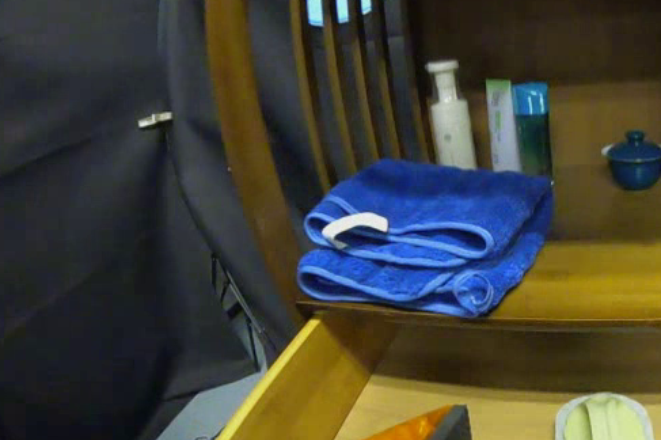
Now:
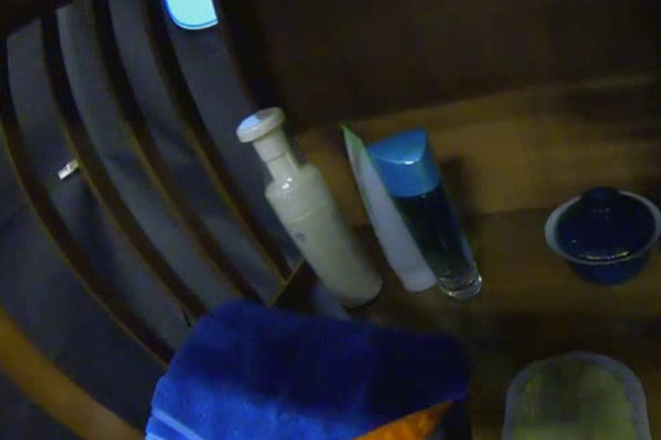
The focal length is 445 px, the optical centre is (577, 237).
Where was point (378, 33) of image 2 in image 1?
[509, 38]
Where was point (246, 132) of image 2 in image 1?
[431, 67]
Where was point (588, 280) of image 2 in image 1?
[624, 186]
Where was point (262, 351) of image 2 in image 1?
[428, 172]
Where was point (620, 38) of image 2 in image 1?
[652, 58]
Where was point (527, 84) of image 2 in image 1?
[595, 80]
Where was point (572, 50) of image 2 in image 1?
[624, 63]
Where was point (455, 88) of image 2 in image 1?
[551, 78]
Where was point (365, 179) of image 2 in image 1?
[499, 105]
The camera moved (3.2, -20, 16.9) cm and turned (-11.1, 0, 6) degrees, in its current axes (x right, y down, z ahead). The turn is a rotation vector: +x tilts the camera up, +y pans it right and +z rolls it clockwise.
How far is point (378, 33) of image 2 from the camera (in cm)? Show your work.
In image 1: (509, 38)
Lens distortion: too large to triangulate
Depth ~ 28.9 cm
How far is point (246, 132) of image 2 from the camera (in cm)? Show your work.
In image 1: (431, 67)
Lens distortion: too large to triangulate
Depth ~ 21.8 cm
